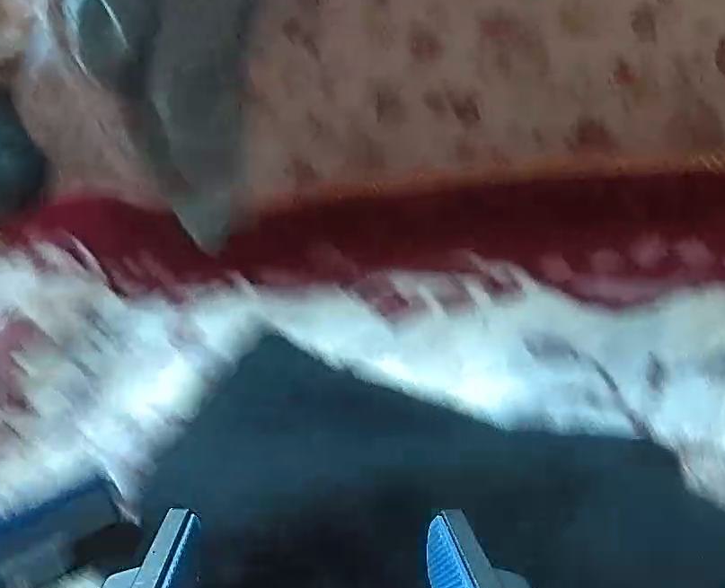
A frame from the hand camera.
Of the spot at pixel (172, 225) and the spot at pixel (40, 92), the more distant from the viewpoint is the spot at pixel (40, 92).
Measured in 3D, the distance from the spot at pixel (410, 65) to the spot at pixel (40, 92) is sixty-nine centimetres.
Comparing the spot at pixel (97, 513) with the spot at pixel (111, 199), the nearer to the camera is the spot at pixel (97, 513).
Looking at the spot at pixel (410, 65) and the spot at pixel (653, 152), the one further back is the spot at pixel (410, 65).
